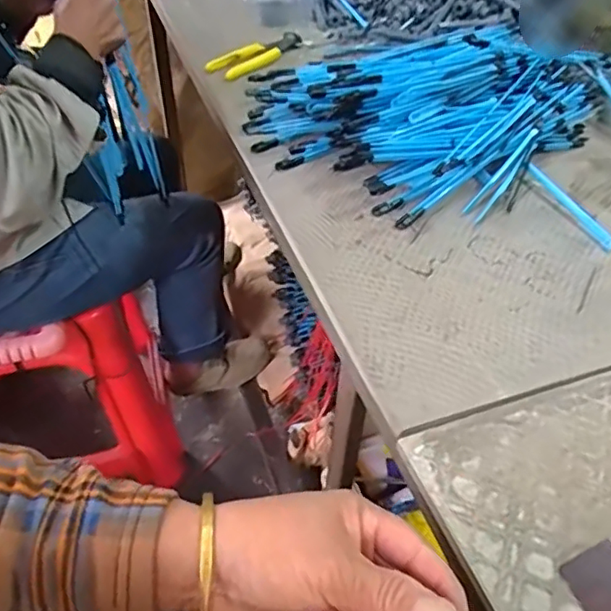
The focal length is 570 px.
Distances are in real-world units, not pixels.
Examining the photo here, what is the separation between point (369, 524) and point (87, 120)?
476 mm

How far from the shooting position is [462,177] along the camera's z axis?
0.583 meters

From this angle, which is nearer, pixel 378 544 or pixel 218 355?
pixel 378 544

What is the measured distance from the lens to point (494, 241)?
1.777ft

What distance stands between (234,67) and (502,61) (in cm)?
33.4

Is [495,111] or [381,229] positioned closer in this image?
[381,229]

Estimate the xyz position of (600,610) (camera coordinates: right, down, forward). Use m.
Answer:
(0.161, 0.167, 0.312)

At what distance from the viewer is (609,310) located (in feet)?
1.595

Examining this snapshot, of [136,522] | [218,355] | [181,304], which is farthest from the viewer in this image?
[218,355]

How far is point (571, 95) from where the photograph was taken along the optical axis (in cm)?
66.0

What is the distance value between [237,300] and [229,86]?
2.233ft

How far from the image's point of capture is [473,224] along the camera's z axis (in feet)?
1.829

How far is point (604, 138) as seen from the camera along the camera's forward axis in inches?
27.33

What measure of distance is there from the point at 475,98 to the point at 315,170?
0.640 feet

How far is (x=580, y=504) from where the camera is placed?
362 millimetres

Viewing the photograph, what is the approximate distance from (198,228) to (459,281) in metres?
0.516

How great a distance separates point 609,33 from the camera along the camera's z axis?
0.800m

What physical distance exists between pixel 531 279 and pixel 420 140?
0.619ft

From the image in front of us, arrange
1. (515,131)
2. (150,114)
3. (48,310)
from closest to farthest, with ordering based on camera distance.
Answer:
(515,131) → (48,310) → (150,114)

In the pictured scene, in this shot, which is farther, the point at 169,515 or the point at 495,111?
the point at 495,111

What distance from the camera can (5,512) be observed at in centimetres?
26.2

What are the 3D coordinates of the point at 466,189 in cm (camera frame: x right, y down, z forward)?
(16.3, -11.8, 57.9)

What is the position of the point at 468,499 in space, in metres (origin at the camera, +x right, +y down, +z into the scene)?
(0.103, 0.123, 0.361)
